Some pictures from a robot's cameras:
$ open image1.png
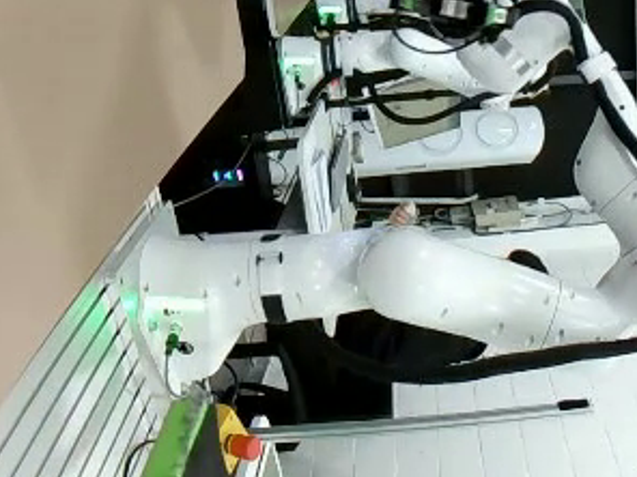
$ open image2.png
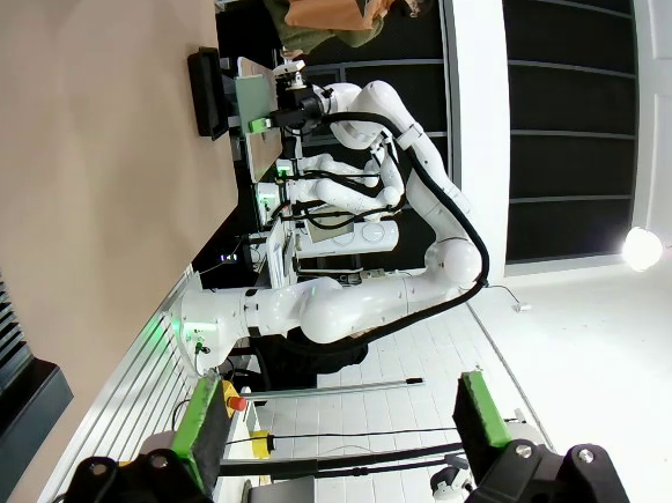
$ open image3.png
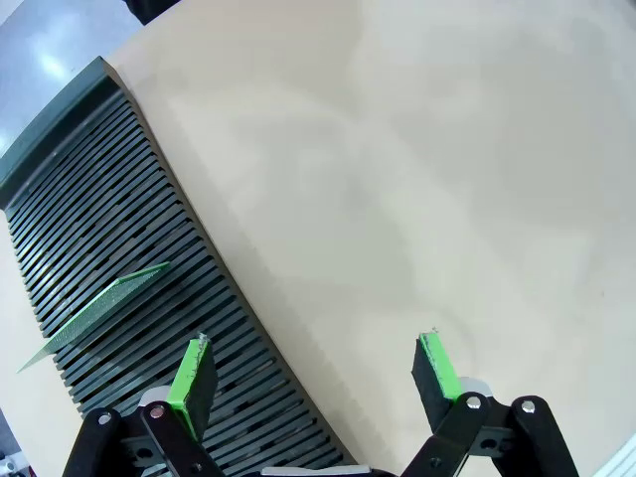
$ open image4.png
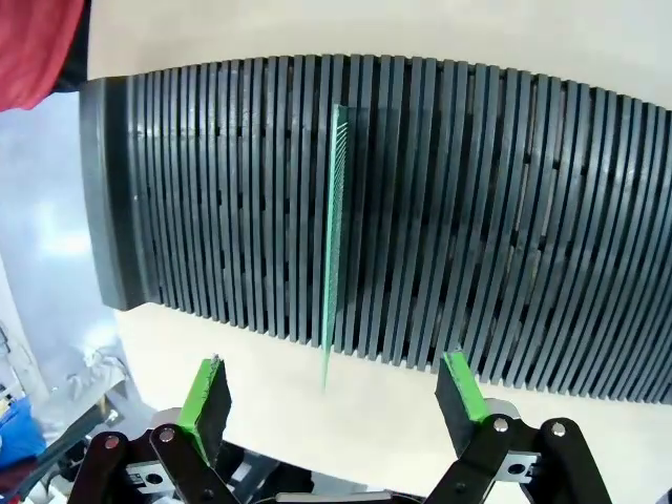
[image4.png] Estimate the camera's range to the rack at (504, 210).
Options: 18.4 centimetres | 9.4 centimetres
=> 18.4 centimetres
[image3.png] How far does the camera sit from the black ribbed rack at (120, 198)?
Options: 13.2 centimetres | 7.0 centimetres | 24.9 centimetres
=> 24.9 centimetres
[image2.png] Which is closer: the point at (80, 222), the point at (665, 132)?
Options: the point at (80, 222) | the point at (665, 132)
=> the point at (80, 222)
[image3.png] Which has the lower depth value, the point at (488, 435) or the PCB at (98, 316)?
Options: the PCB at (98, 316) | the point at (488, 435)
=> the point at (488, 435)
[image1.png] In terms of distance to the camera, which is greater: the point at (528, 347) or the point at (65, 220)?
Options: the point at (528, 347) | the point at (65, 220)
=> the point at (528, 347)
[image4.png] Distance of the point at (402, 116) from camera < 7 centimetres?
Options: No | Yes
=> No
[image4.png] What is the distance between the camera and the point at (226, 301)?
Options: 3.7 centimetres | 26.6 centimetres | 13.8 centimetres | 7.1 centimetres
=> 26.6 centimetres
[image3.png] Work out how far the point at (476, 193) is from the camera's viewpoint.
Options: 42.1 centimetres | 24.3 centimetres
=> 24.3 centimetres
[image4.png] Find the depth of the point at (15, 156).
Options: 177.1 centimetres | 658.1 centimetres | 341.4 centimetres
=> 177.1 centimetres
